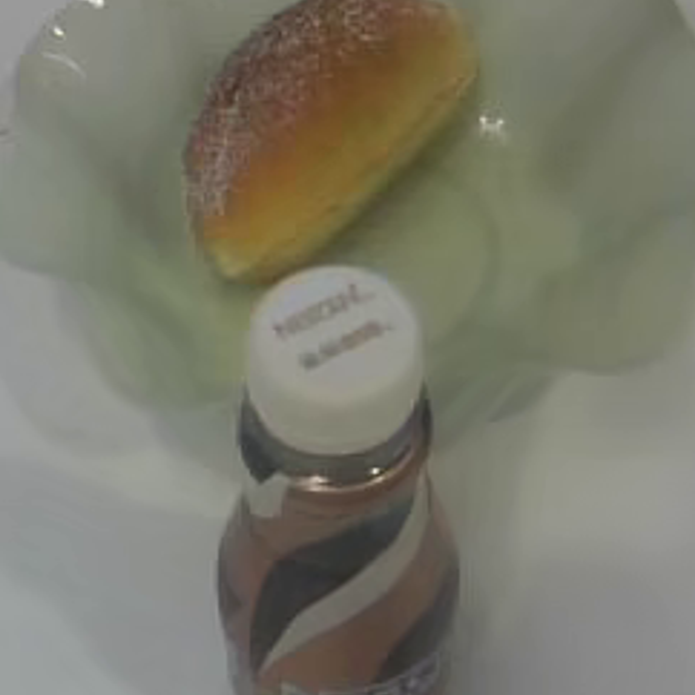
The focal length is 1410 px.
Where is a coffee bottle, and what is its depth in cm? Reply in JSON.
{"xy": [334, 561], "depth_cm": 28.6}
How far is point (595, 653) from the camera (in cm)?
39.2
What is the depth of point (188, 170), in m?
0.434
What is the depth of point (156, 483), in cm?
43.0
